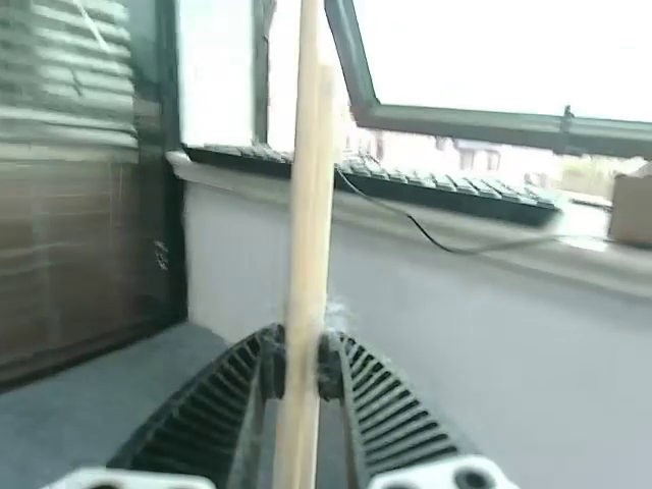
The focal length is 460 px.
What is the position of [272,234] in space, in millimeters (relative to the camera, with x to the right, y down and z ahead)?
(-84, -13, 590)

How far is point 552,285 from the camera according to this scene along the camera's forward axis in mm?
394

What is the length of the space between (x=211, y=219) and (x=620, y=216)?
1.652 feet

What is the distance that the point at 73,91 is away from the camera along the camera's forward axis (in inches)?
22.27

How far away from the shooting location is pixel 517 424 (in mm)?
439

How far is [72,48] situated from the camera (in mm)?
554

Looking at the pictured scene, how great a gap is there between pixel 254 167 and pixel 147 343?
0.331m

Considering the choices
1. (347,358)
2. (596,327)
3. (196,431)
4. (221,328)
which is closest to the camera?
(196,431)

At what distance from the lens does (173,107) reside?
66.2cm

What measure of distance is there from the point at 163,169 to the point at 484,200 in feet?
1.564

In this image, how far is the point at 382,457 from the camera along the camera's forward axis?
0.082 m

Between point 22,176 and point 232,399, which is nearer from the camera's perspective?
point 232,399

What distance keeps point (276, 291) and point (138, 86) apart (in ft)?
1.100

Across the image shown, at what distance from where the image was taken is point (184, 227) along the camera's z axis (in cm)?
70.6

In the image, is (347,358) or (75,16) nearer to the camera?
(347,358)

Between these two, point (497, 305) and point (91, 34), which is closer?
point (497, 305)

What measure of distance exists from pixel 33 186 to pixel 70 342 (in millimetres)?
213

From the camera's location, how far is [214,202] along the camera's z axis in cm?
64.8

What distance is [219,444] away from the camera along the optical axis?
0.084 meters

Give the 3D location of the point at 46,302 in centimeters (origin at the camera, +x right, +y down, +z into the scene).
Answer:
(-37.0, 7.3, 58.5)

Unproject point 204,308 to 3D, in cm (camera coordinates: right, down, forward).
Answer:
(-20.9, 9.9, 71.8)

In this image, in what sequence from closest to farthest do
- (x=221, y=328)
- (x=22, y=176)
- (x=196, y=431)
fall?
(x=196, y=431), (x=22, y=176), (x=221, y=328)

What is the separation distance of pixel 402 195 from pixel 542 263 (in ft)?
0.452
